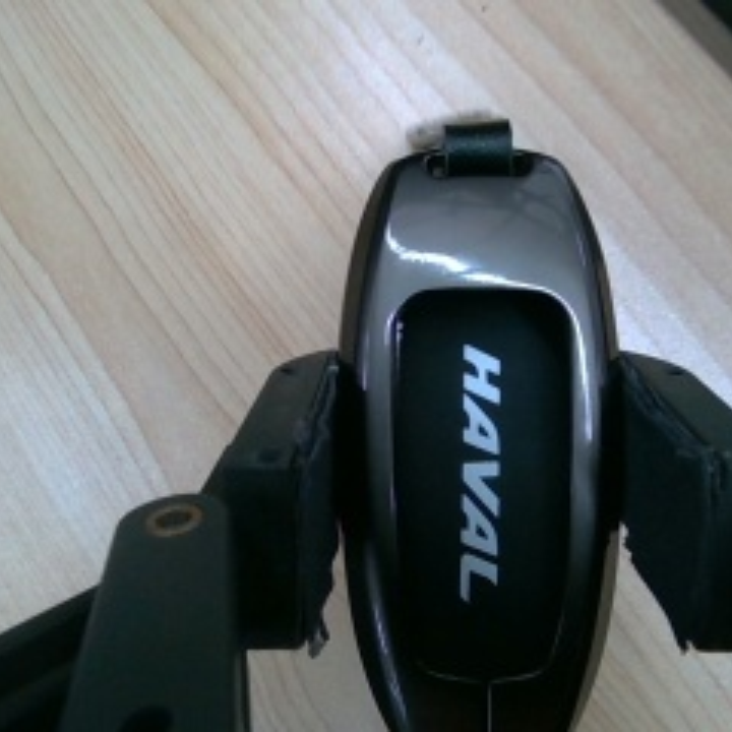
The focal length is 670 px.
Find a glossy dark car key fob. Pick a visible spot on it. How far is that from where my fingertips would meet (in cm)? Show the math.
Where the fingertips would meet: pixel (472, 404), depth ≈ 11.2 cm
Glossy dark car key fob: pixel (477, 337), depth ≈ 8.2 cm
Forward = object depth - fingertip depth = 8.2 - 11.2 = -3.0 cm
Right of the fingertips ≈ -0.2 cm
Down from the fingertips ≈ -1.0 cm
Distance = √(forward² + right² + down²) = √((-3.0)² + (-0.2)² + (-1.0)²) = 3.2 cm
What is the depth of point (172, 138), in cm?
17.5
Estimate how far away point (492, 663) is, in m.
0.078
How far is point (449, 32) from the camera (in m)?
0.171
